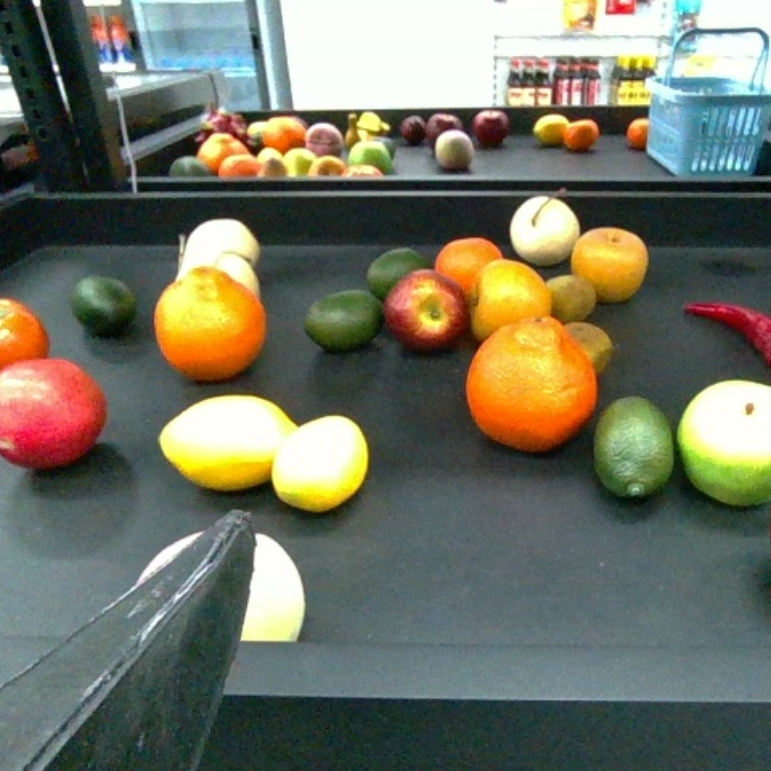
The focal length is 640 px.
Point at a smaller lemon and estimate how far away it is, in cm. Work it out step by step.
Pixel: (322, 463)
Opposite edges: (272, 465), (368, 465)
Apparent size = 368 - 272 = 96 px
True size ~ 6.7 cm
Distance = focal length * true size / apparent size = 640 * 6.7 / 96 = 44.7 cm
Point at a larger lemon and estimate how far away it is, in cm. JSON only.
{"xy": [228, 442], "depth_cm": 44.1}
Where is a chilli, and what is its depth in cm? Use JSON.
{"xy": [755, 330], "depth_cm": 66.5}
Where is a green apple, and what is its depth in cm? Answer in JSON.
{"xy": [742, 442], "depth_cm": 42.6}
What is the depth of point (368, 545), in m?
0.424
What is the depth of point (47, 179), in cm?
99.4
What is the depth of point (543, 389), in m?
0.483
